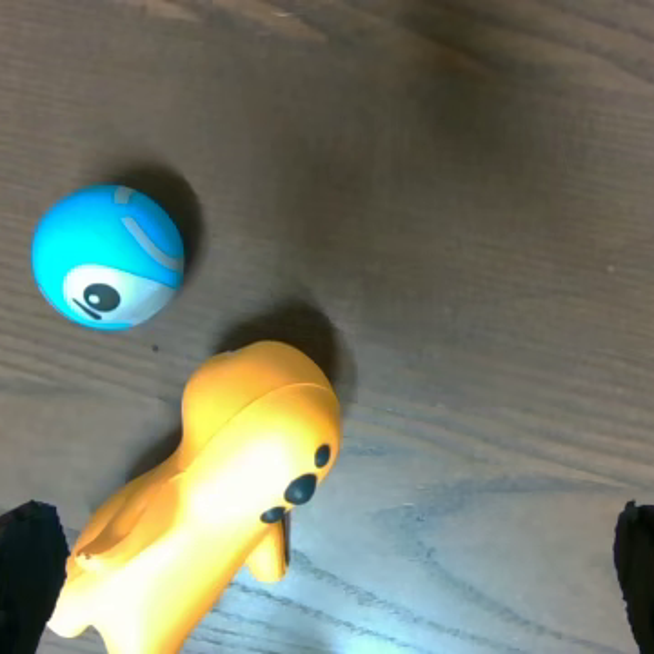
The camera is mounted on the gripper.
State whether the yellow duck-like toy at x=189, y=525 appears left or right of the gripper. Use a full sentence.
From the hand's current position, the yellow duck-like toy at x=189, y=525 is to the left.

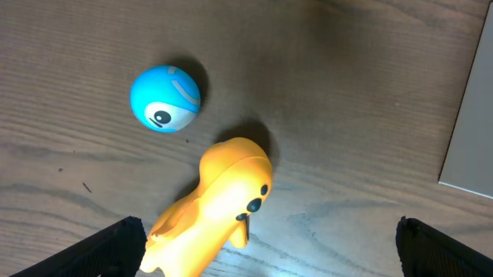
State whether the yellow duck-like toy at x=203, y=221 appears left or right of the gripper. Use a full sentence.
From the hand's current position, the yellow duck-like toy at x=203, y=221 is to the left.

